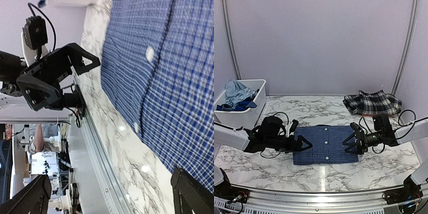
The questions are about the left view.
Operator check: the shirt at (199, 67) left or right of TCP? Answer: Right
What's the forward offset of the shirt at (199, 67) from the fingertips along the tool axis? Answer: 3.5 cm
